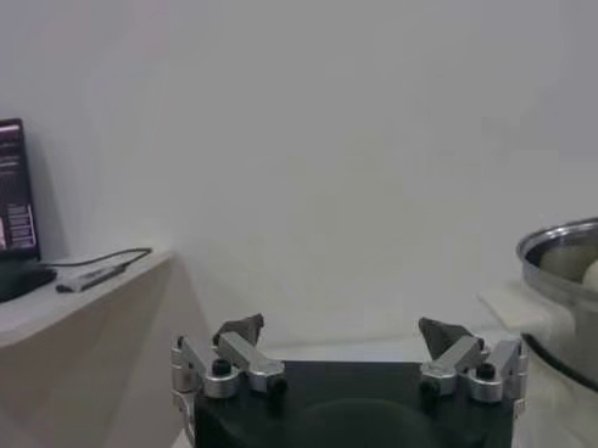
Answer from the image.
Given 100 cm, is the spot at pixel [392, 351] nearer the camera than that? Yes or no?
yes
